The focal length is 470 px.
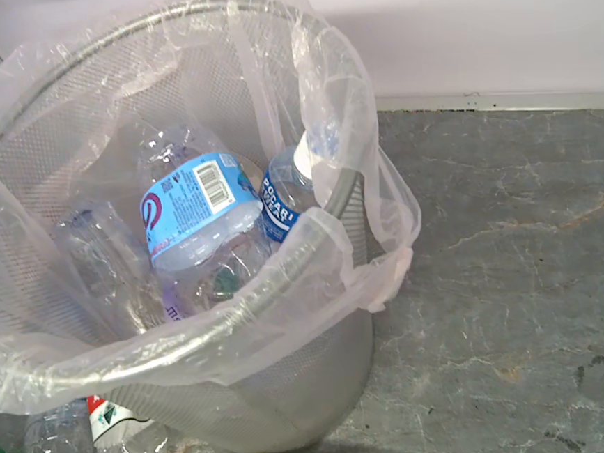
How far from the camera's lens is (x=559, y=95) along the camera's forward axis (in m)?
0.585

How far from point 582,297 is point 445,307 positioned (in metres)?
0.119

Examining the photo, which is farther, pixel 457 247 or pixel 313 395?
pixel 457 247

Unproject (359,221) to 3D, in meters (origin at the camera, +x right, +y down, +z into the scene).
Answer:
(0.027, -0.002, 0.229)

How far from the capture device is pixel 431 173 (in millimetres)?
558

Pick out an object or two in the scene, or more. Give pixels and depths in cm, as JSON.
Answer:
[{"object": "light-blue-labelled bottle", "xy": [198, 203], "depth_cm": 33.3}]

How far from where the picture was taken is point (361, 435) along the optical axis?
0.421m

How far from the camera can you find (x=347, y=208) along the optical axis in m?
0.216

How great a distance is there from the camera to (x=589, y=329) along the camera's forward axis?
42.9 cm

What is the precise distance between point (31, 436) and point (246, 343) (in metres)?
0.388

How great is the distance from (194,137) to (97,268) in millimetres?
131

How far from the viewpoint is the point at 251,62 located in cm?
34.5

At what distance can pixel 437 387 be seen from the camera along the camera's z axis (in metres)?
0.429

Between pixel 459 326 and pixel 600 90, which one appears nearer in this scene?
pixel 459 326

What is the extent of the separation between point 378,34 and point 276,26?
32.6cm

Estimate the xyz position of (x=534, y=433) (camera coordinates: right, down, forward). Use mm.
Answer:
(190, 161, 395)

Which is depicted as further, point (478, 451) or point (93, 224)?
point (478, 451)

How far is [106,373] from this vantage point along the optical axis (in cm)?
18.8
